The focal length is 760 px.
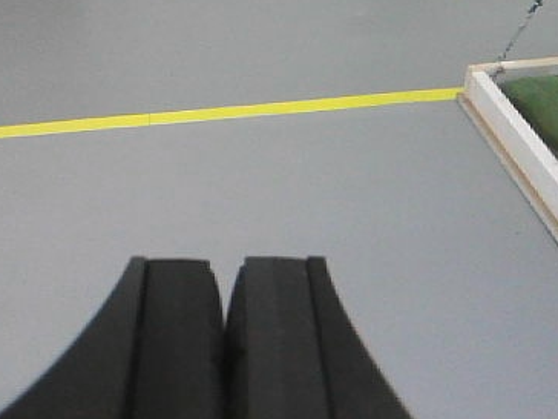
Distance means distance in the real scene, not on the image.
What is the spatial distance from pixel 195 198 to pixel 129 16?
37.49 inches

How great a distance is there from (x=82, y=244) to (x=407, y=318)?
613mm

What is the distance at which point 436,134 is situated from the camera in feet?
5.667

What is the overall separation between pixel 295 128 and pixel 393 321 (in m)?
0.601

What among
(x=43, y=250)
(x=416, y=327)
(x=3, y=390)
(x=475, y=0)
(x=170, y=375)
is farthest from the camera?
(x=475, y=0)

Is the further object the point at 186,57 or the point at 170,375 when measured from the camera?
the point at 186,57

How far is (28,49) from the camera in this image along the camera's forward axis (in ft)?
6.884

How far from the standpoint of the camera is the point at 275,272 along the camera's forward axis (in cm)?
13.2

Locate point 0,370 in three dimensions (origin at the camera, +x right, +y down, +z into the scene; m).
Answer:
(-0.441, 0.253, 1.225)

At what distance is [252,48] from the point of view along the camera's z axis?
2076 mm

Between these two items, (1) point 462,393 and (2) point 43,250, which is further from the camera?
(2) point 43,250

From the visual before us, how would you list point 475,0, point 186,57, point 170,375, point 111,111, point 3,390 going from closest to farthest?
1. point 170,375
2. point 3,390
3. point 111,111
4. point 186,57
5. point 475,0

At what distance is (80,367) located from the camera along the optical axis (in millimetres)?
107

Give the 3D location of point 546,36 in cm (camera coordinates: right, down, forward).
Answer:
(74.0, -48.2, 212.8)

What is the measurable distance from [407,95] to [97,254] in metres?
0.860

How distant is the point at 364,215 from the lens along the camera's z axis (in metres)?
1.510

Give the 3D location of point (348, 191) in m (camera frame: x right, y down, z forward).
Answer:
(0.142, -0.038, 1.573)

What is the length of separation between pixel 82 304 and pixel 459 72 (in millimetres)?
1132

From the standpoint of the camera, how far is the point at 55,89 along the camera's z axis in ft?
6.295

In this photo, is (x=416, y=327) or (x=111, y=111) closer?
(x=416, y=327)

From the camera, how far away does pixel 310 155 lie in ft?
5.474

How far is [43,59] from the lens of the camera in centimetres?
205.3

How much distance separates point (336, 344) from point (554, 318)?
127.7cm
